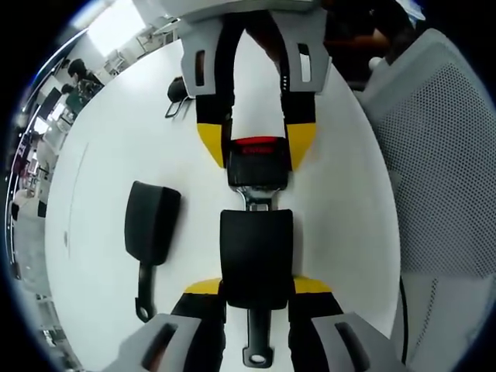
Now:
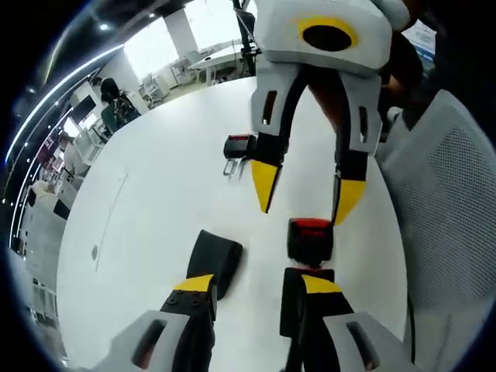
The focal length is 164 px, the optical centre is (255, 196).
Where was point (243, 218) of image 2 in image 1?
[183, 160]
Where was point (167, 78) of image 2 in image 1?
[134, 48]
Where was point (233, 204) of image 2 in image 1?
[174, 147]
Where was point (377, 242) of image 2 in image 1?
[358, 180]
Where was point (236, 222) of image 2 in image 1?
[176, 166]
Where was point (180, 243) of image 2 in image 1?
[125, 202]
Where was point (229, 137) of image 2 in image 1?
[175, 79]
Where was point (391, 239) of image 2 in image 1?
[376, 178]
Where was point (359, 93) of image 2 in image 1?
moved
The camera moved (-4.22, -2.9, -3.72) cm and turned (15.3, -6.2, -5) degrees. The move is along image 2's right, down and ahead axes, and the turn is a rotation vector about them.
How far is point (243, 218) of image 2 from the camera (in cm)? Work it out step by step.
In image 1: (183, 160)
Lens distortion: too large to triangulate
Depth by eye ≈ 21.3 cm
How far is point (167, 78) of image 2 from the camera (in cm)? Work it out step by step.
In image 1: (134, 48)
Lens distortion: too large to triangulate
Depth by eye ≈ 283.1 cm
